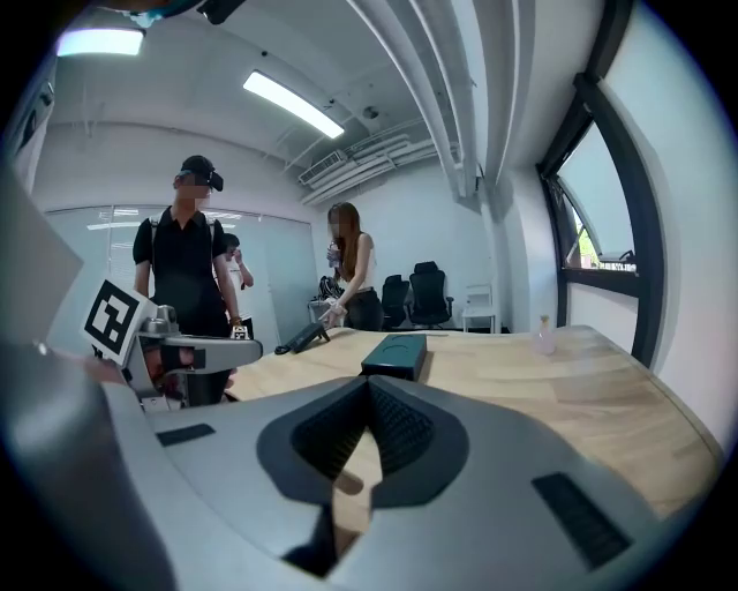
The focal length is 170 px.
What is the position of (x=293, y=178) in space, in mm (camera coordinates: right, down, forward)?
(-1512, -2263, 2949)

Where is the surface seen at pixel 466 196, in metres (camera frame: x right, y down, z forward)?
(1.411, -1.385, 2.159)

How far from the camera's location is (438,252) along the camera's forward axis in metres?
2.485

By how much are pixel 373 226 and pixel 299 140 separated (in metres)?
1.932

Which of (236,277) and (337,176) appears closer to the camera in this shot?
(236,277)

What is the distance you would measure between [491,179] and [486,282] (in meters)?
1.355

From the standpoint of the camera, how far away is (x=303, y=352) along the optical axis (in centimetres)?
78.5

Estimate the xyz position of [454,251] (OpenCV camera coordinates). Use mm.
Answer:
(1251, -599, 2365)

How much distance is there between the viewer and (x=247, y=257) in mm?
2332

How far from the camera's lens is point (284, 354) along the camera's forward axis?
774mm

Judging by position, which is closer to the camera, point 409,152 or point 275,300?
point 409,152

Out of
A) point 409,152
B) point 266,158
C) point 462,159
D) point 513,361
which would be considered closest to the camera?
point 513,361

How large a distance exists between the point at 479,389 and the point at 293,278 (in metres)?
3.151

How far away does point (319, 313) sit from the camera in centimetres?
325.5

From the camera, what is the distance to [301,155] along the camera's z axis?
211.7 cm

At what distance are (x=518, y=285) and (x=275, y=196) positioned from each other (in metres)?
3.817

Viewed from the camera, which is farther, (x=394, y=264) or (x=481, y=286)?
(x=394, y=264)

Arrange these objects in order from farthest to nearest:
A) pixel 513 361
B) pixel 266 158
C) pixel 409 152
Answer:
1. pixel 266 158
2. pixel 409 152
3. pixel 513 361

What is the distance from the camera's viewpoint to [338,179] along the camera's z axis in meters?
2.590

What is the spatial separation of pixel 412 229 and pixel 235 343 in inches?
111.32

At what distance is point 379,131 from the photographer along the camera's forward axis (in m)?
2.072

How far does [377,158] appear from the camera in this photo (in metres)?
2.211

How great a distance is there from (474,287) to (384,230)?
5.575ft
